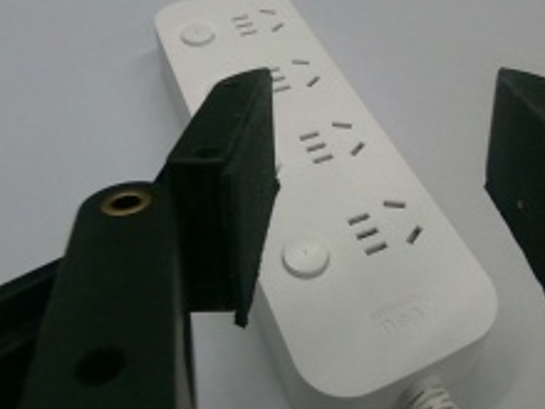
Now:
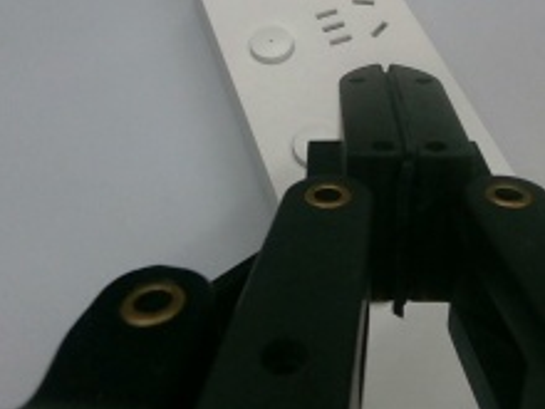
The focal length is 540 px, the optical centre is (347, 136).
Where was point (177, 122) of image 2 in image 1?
[141, 163]
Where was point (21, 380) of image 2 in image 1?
out of view
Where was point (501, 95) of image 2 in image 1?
[418, 140]
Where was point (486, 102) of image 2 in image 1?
[406, 146]
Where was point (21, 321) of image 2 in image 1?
out of view
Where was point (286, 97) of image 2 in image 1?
hidden
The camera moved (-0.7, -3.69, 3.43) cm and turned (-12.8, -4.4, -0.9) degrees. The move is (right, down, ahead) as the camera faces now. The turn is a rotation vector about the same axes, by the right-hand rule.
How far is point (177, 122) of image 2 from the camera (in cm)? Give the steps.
Match in image 1: (141, 163)
Lens distortion: small
Corrected for the turn = (141, 163) rotated by (12.8, 4.4, 0.9) degrees = (185, 39)
Disparity in y = 39 - 122 = -83 px
Pixels from centre = 39 - 136 = -97 px
Depth = (focal length * move down - pixels from centre * move ahead) / disparity = (540 * (-3.69) - (-97) * 3.43) / (-83) = (-1992.6 - (-332.71)) / (-83) = -1659.89 / (-83) = 20.0 cm
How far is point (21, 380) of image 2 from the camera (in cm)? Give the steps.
Match in image 1: out of view, so can't triangulate
Estimated depth ≈ 15.7 cm
